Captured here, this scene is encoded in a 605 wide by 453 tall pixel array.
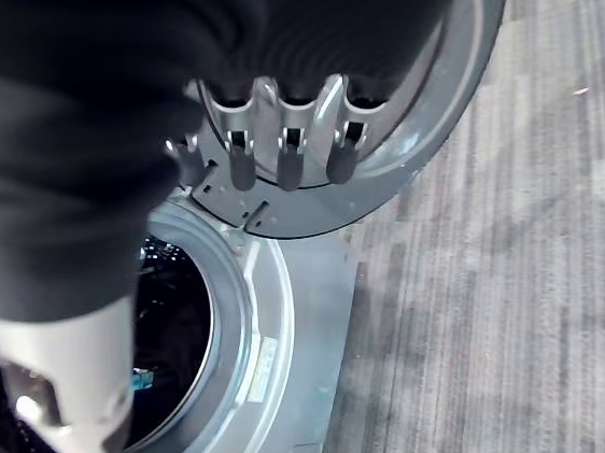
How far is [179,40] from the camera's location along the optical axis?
0.158ft

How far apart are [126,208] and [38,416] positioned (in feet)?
0.196

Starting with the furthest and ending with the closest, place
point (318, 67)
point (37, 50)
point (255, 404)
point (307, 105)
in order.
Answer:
point (255, 404), point (307, 105), point (318, 67), point (37, 50)

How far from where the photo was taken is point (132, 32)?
0.043 meters

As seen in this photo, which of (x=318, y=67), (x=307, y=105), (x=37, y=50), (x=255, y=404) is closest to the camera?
(x=37, y=50)

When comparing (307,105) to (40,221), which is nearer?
(40,221)

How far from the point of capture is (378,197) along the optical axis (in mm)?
372

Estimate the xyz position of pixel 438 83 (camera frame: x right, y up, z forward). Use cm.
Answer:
(12.3, 12.8, 32.6)

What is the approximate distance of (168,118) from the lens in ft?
0.180

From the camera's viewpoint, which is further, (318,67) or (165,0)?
(318,67)

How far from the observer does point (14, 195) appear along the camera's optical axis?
0.045m

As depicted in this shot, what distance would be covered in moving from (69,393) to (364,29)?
3.49 inches

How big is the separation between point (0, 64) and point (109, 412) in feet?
0.244

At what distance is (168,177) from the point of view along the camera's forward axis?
61 millimetres

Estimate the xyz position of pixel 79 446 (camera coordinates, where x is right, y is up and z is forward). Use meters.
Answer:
(-0.062, -0.061, 0.086)

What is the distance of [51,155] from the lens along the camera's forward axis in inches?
1.74

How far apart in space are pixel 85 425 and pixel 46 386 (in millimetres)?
22

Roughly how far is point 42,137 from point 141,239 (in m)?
0.027

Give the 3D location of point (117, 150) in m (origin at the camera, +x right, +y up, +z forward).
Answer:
(-0.027, 0.011, 0.050)

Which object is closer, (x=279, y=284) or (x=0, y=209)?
(x=0, y=209)

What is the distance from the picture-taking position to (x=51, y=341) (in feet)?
0.181

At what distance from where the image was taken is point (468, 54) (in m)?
0.314
